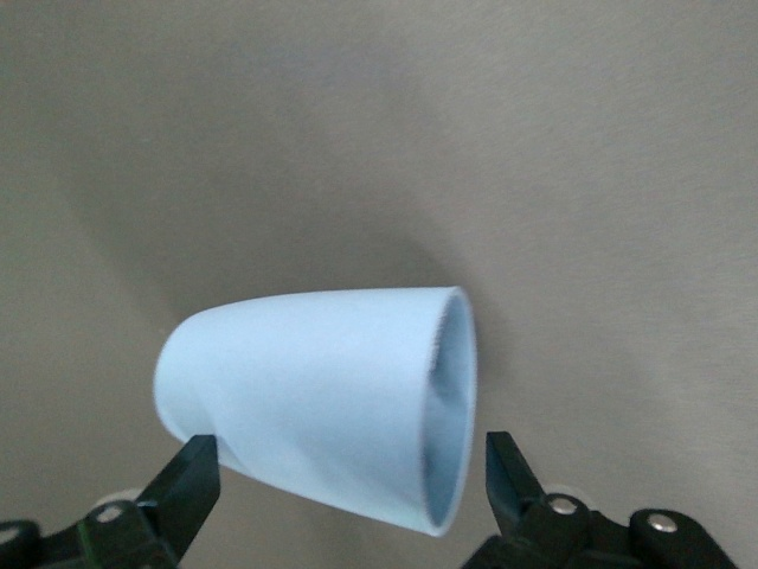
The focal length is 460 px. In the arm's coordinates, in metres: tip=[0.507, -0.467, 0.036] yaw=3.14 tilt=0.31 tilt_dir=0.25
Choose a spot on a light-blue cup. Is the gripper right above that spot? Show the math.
Light-blue cup: pixel (320, 397)
Spot straight below the gripper: (353, 463)
Error right in the image ~ 0.002 m
Error up in the image ~ 0.036 m
Image right, in the arm's axes = (cos(yaw), sin(yaw)) = (cos(3.14), sin(3.14)) = (-1.000, 0.002)
Image up, in the arm's axes = (-sin(yaw), cos(yaw)) = (-0.002, -1.000)
Move = error right * image right + error up * image up = 0.002 * (-1.000, 0.002) + 0.036 * (-0.002, -1.000) = (-0.002, -0.036) m
New position = tip + move = (0.507, -0.467) + (-0.002, -0.036) = (0.505, -0.503) m
Length of the move = sqrt((-0.002)**2 + (-0.036)**2) = 0.036 m
Lined up (within 0.02 m)? 0.036 >= 0.02, so no
